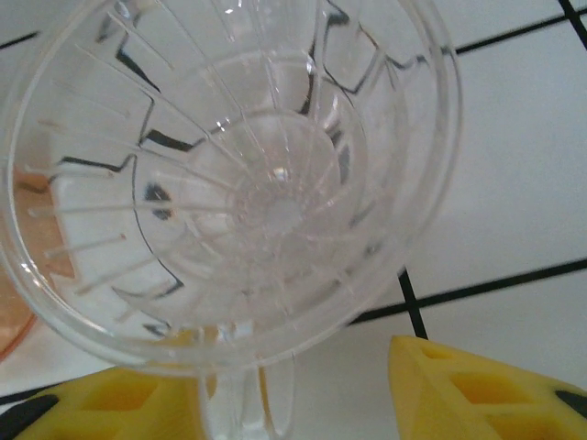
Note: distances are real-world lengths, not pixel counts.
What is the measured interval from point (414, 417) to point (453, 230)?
0.084 m

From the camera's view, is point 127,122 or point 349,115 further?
point 127,122

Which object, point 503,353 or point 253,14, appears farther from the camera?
point 253,14

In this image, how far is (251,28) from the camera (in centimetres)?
18.0

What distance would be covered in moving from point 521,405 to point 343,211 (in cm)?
9.8

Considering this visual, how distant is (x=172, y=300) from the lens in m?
0.154

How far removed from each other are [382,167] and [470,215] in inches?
1.53

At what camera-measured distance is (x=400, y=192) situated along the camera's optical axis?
0.147 metres

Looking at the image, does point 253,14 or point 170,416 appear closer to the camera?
point 170,416

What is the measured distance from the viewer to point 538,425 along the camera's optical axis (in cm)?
5.7

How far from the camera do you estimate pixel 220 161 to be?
0.165 meters

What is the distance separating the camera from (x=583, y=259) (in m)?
0.129

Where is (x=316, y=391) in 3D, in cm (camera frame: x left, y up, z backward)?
(-0.9, -6.3, -13.5)

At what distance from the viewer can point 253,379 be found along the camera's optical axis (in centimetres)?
14.1

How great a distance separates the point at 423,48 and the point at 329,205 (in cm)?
8.5

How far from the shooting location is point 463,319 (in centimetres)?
13.1

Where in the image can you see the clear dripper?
(230, 183)

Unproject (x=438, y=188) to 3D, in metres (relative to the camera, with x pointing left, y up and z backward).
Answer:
(-0.058, 0.014, -0.145)
